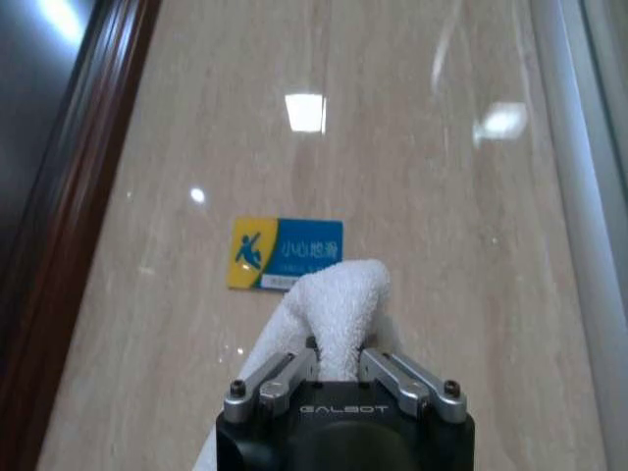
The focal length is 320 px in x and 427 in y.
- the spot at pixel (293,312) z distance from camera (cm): 22.3
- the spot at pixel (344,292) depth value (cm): 20.5
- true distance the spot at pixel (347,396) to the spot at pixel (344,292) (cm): 6.7
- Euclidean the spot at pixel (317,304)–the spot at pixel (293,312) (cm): 2.2
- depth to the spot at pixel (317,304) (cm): 20.9
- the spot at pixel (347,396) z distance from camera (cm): 14.4
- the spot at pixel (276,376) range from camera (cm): 15.8
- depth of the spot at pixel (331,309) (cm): 20.2
